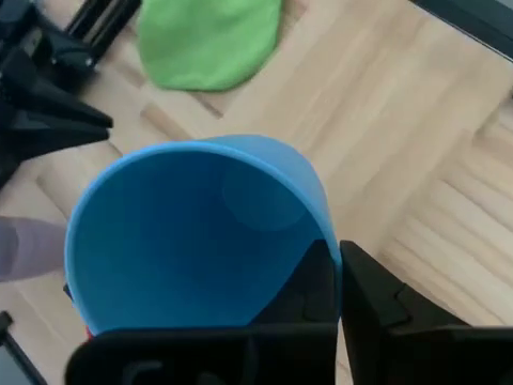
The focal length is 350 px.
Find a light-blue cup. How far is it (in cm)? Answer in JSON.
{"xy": [200, 217], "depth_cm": 16.4}
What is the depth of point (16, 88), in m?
0.25
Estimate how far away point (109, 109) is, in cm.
55.4
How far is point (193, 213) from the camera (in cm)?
16.0
